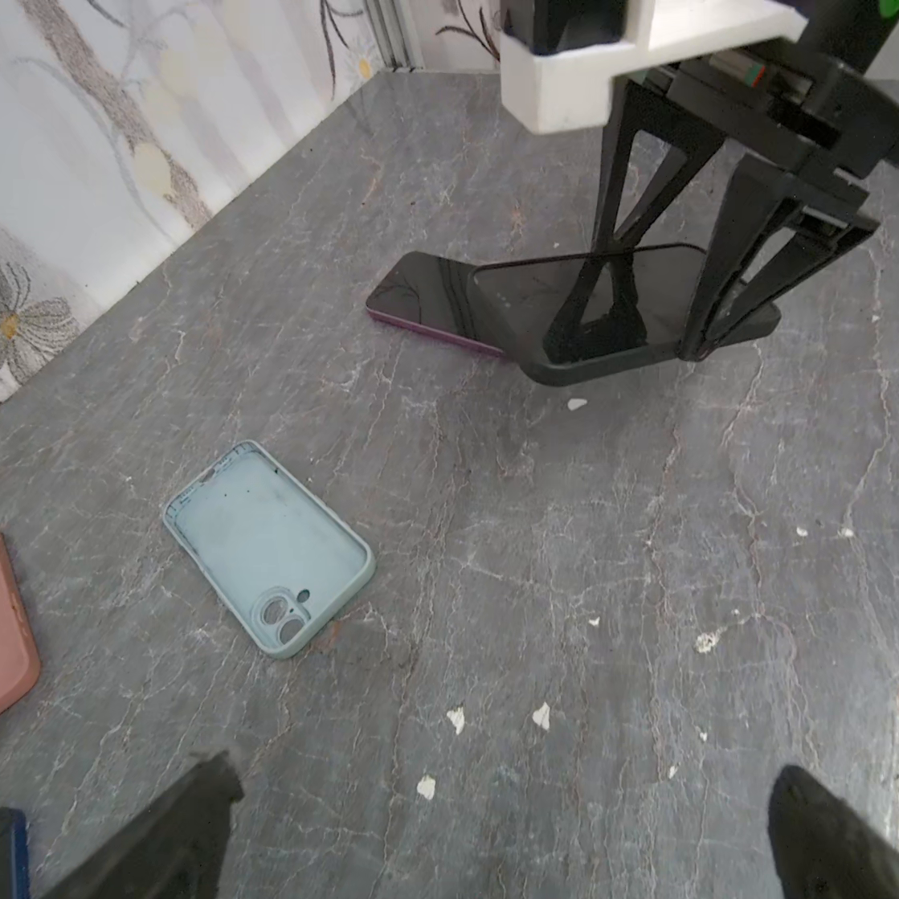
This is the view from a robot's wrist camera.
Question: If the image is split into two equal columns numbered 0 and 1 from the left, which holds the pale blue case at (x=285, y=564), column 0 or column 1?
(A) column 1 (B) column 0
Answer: (B)

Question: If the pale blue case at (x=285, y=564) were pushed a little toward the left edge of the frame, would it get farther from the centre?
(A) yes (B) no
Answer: (A)

